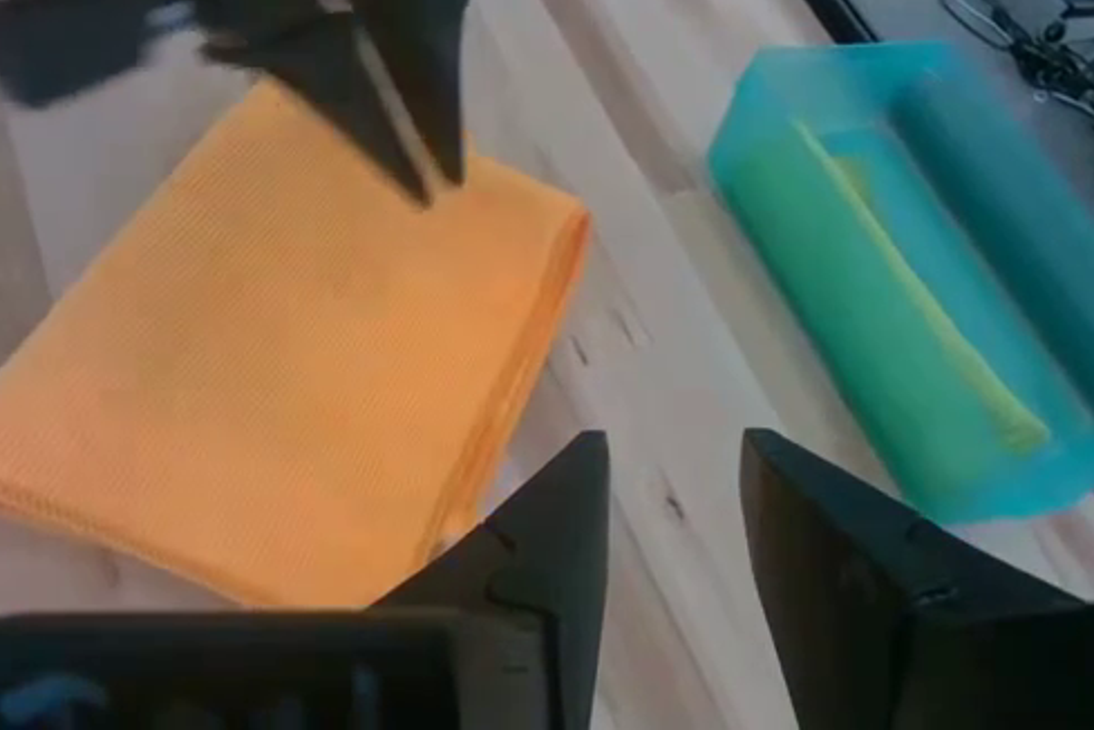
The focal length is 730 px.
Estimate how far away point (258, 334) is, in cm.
26.3
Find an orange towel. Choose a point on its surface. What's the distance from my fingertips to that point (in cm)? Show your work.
Where the fingertips would meet: at (674, 454), depth ≈ 10.9 cm
Orange towel: at (240, 419), depth ≈ 24.7 cm
Forward = object depth - fingertip depth = 24.7 - 10.9 = 13.8 cm
Right of the fingertips ≈ -13.4 cm
Down from the fingertips ≈ 1.2 cm
Distance = √(forward² + right² + down²) = √(13.8² + (-13.4)² + 1.2²) = 19.3 cm
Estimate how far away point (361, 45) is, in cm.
21.5
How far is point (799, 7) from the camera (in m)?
0.538
